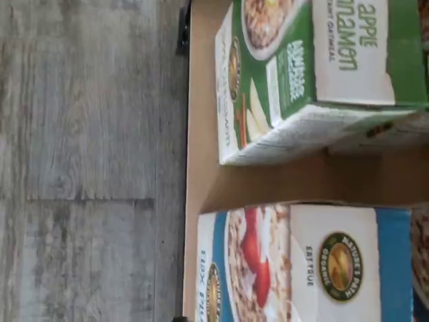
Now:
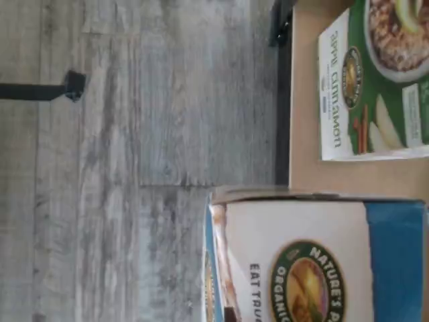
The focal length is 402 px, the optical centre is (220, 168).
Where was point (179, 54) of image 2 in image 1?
[78, 59]
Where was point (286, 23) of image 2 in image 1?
[186, 27]
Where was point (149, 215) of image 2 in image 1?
[35, 233]
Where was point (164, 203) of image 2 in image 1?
[54, 220]
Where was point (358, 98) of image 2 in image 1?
[238, 88]
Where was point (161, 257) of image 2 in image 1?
[47, 281]
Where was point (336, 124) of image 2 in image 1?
[226, 121]
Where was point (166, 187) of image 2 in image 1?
[57, 201]
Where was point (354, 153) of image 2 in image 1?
[239, 148]
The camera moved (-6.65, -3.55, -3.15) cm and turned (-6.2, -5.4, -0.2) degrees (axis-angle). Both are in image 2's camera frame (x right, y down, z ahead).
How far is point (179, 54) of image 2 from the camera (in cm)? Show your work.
Match in image 1: (78, 59)
Lens distortion: small
With the camera's turn undone = (78, 59) rotated by (6.2, 5.4, 0.2) degrees = (116, 14)
Shift in x = 116 - 179 = -63 px
Pixels from centre = 116 - 220 = -104 px
Depth = (focal length · move right - pixels from centre · move ahead) / shift = (402 · (-6.65) - (-104) · (-3.15)) / (-63) = (-2673.3 - 327.6) / (-63) = -3000.9 / (-63) = 47.6 cm
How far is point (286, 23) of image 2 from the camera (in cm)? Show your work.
Match in image 1: (186, 27)
Lens distortion: small
With the camera's turn undone = (186, 27) rotated by (6.2, 5.4, 0.2) degrees = (224, -23)
Shift in x = 224 - 286 = -62 px
Pixels from centre = 224 - 220 = 4 px
Depth = (focal length · move right - pixels from centre · move ahead) / shift = (402 · (-6.65) - 4 · (-3.15)) / (-62) = (-2673.3 - (-12.6)) / (-62) = -2660.7 / (-62) = 42.9 cm
